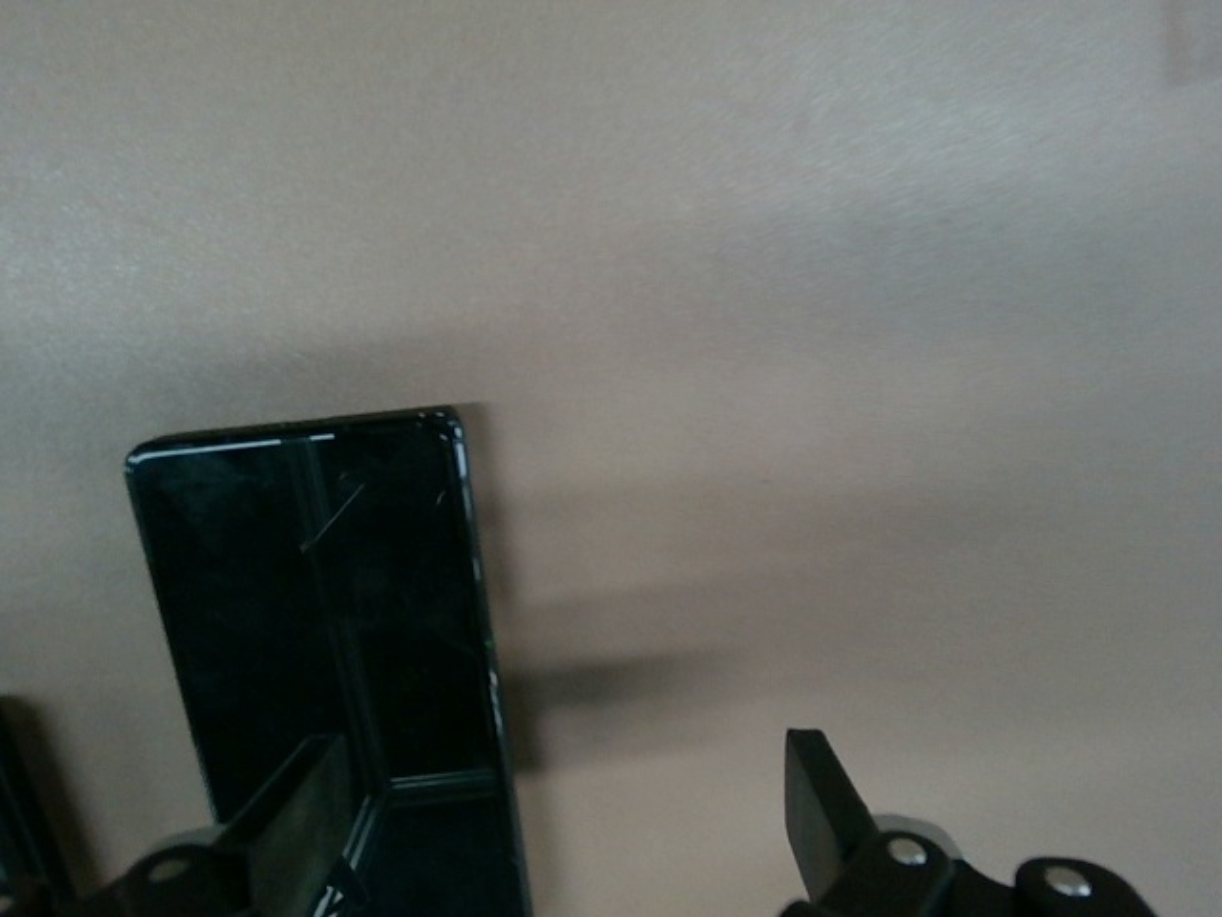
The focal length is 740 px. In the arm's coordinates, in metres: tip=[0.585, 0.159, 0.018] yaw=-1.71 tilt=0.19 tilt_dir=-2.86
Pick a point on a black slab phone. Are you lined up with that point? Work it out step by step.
Black slab phone: pixel (333, 629)
Where the gripper would land: (568, 682)
Offset right in the picture ≈ -0.052 m
Offset up in the picture ≈ 0.025 m
Picture right, in the arm's axes = (cos(yaw), sin(yaw)) = (cos(-1.71), sin(-1.71)) = (-0.139, -0.990)
Picture up, in the arm's axes = (-sin(yaw), cos(yaw)) = (0.990, -0.139)
Move = offset right × picture right + offset up × picture up = -0.052 × (-0.139, -0.990) + 0.025 × (0.990, -0.139) = (0.032, 0.048) m
Goal = tip + move = (0.585, 0.159) + (0.032, 0.048) = (0.617, 0.207) m
Length of the move = √(0.032² + 0.048²) = 0.058 m
Lined up (within 0.02 m)? 0.058 ≥ 0.02, so no
